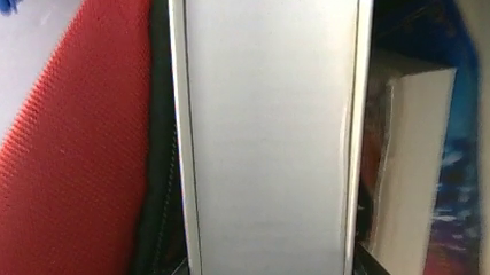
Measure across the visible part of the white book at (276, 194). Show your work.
Real size ≈ 4.3 cm
Edge pixels: (184, 194), (356, 194)
Size in pixels = 356 - 184 = 172 px
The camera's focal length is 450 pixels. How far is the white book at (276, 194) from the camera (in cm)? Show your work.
Distance = focal length * real size / size in pixels = 450 * 4.3 / 172 = 11.2 cm
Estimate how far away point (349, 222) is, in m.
0.11
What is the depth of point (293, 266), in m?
0.12
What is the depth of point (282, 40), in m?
0.10
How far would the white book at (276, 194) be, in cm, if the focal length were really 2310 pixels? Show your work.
Distance = focal length * real size / size in pixels = 2310 * 4.3 / 172 = 57.8 cm
